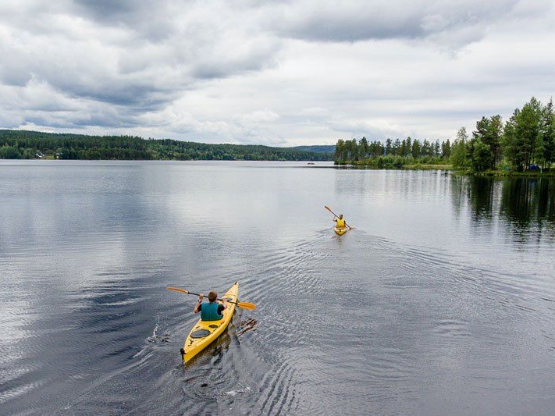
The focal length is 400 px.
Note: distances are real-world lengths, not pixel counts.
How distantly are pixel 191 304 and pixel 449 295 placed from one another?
13.7 m

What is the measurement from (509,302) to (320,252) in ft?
44.1

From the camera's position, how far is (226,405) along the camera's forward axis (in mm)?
12183

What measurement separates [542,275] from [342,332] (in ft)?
52.7

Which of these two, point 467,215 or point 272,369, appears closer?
point 272,369

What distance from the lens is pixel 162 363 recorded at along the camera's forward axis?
14353 mm

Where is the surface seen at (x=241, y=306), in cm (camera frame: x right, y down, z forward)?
(-166, 452, 1832)

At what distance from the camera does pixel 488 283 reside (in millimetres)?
23892

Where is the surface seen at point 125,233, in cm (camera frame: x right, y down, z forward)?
(-1413, 240, 3664)

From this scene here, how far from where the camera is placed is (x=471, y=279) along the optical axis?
24751mm

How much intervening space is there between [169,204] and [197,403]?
1889 inches

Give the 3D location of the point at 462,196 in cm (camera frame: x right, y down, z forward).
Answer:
(3278, -206, 7198)

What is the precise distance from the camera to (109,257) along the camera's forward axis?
28652 millimetres

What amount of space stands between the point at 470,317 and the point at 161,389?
14305 millimetres

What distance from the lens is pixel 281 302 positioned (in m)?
20.5

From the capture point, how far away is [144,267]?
2624 cm

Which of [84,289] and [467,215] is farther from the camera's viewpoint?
[467,215]

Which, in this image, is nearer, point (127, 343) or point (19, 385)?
point (19, 385)

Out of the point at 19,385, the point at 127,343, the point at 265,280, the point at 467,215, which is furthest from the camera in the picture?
the point at 467,215

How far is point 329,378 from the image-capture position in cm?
1386

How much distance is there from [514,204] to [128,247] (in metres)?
55.4

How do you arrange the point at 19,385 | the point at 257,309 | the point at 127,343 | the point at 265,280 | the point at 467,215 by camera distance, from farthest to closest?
1. the point at 467,215
2. the point at 265,280
3. the point at 257,309
4. the point at 127,343
5. the point at 19,385

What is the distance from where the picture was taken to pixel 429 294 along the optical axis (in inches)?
864
